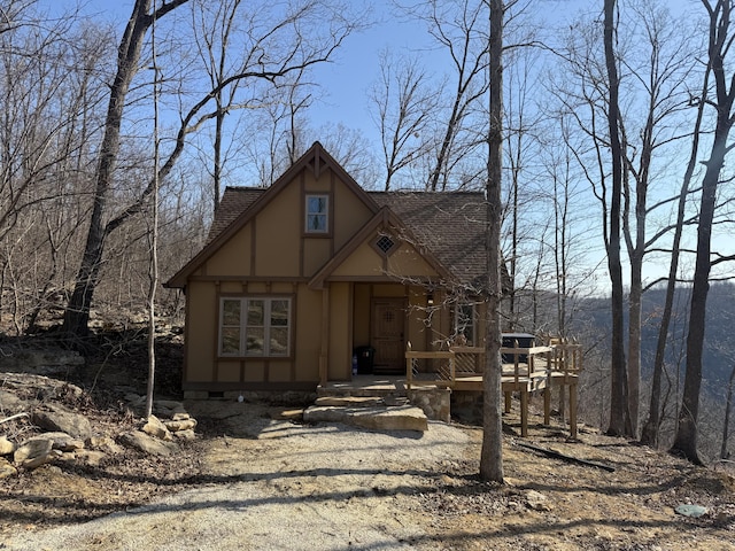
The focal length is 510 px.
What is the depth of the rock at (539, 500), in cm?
700.8
